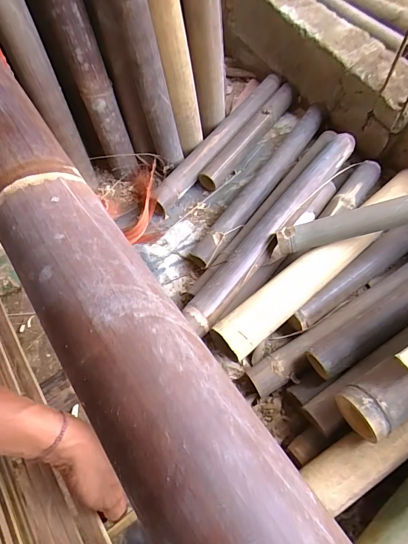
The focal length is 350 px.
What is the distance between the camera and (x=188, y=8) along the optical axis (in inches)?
31.75

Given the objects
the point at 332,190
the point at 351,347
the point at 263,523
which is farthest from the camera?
the point at 332,190

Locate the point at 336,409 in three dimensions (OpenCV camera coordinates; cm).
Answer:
(22.4, 23.2, 58.7)

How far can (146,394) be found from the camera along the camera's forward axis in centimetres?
15.0

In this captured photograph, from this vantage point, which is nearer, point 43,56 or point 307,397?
point 307,397

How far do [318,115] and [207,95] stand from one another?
1.048ft

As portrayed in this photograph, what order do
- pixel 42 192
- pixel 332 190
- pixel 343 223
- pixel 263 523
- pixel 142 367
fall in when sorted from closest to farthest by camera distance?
pixel 263 523 < pixel 142 367 < pixel 42 192 < pixel 343 223 < pixel 332 190

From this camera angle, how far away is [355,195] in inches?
33.21

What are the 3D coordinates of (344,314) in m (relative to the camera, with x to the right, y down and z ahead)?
(0.285, 0.085, 0.707)

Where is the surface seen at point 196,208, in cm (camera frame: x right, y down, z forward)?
(-1.9, -17.0, 92.5)

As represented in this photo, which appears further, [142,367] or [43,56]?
[43,56]

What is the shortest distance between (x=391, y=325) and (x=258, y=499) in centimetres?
59.1

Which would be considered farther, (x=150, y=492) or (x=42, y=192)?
(x=42, y=192)

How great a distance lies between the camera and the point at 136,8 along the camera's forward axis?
2.276 ft

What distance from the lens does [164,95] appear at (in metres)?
0.810

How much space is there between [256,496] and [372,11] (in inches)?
50.76

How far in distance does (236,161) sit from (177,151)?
0.550ft

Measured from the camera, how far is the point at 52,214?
0.196 m

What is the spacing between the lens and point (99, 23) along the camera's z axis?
723 millimetres

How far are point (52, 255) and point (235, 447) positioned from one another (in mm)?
130

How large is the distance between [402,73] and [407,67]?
2.0 centimetres

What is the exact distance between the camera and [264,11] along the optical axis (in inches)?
45.46

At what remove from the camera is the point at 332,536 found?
0.437 feet
